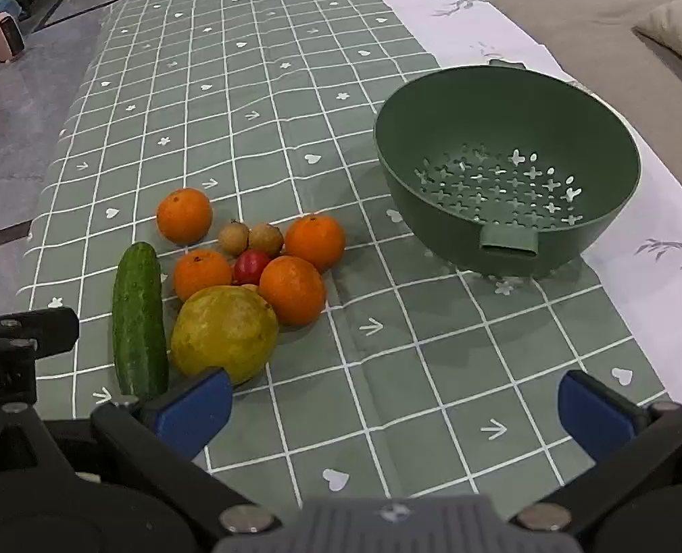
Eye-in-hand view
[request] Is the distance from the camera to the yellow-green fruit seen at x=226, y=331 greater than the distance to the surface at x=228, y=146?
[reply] Nope.
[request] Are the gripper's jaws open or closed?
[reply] Open
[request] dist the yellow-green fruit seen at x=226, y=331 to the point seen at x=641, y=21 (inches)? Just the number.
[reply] 27.0
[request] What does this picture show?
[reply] A robot gripper is over a table with a green grid-patterned cloth, holding a group of fruits, a cucumber and a green colander.
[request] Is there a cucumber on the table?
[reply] Yes, there is.
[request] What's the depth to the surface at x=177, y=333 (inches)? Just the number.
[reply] 11.5
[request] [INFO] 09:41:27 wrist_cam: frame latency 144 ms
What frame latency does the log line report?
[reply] The log line reports a frame latency of 144 ms.
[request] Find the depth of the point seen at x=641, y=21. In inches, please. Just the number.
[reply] 22.1
